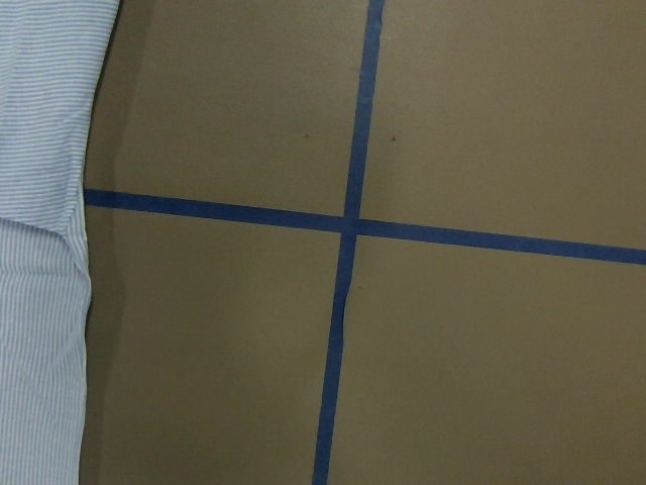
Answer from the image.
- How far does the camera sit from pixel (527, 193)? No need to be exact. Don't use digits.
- Thirty centimetres
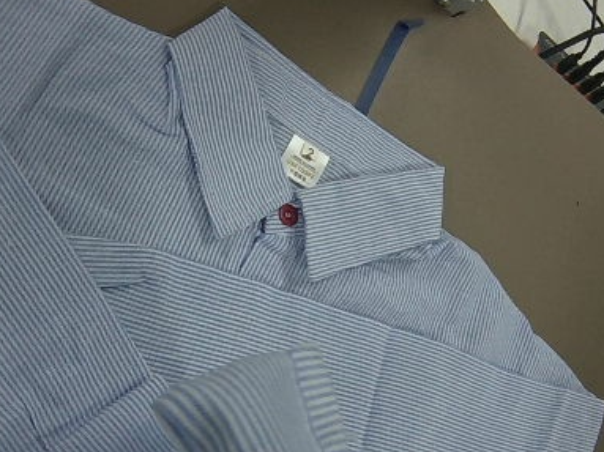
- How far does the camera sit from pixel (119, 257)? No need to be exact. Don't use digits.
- Thirty-six centimetres
